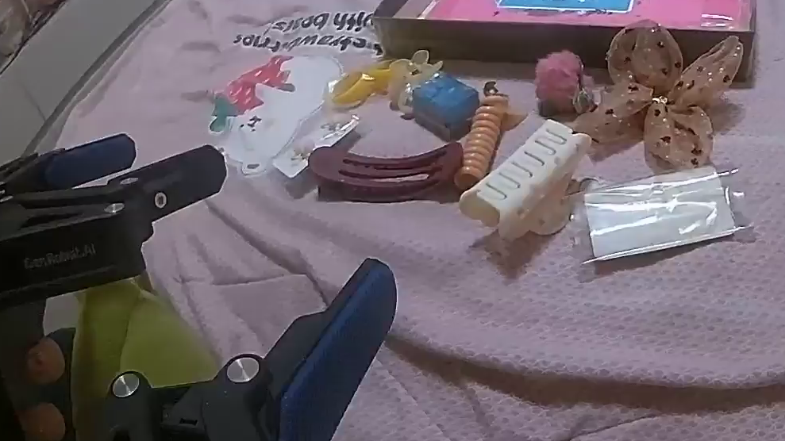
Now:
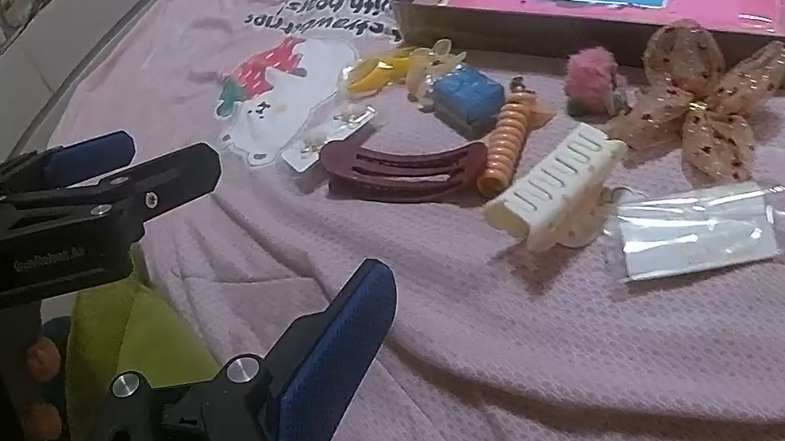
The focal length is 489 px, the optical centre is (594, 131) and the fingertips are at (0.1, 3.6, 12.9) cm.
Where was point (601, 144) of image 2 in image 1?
[566, 138]
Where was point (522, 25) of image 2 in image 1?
[495, 34]
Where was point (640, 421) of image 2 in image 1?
[609, 391]
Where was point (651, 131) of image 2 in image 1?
[614, 125]
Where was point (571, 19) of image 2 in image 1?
[541, 26]
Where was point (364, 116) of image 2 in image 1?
[349, 124]
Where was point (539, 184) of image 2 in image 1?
[509, 175]
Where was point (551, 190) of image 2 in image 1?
[520, 180]
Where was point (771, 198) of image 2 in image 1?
[728, 181]
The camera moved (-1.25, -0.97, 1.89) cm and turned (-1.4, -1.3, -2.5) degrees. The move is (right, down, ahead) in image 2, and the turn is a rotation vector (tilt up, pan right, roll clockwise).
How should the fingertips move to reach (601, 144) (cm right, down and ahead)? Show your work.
Same point in image 1: (566, 138)
Lens distortion: small
With the camera's turn undone = (566, 138) rotated by (1.4, 1.3, 2.5) degrees = (577, 125)
Parallax in x = 577 - 601 = -24 px
Pixels from centre = 577 - 594 = -17 px
Depth = (focal length * move right - pixels from centre * move ahead) / parallax = (489 * (-1.25) - (-17) * 1.89) / (-24) = (-611.25 - (-32.13)) / (-24) = -579.12 / (-24) = 24.1 cm
Right of the camera = (x - centre x) * depth / focal length = (601 - 594) * 24.1 / 489 = 0.3 cm
Down from the camera = (y - centre y) * depth / focal length = (144 - 131) * 24.1 / 489 = 0.6 cm
From the fingertips = (right, down, depth) - fingertips = (0.3, 0.6, 24.1) - (0.1, 3.6, 12.9) = (0.2, -3.0, 11.2) cm
Would the fingertips close on that exact spot? no
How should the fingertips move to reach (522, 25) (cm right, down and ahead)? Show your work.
Same point in image 1: (495, 34)
Lens distortion: too large to triangulate
Depth by eye ~ 33.0 cm
Right of the camera ~ -4.9 cm
Down from the camera ~ -7.3 cm
From the fingertips = (right, down, depth) - fingertips = (-4.9, -7.3, 33.0) - (0.1, 3.6, 12.9) = (-5.0, -10.9, 20.1) cm
Would the fingertips close on that exact spot? no
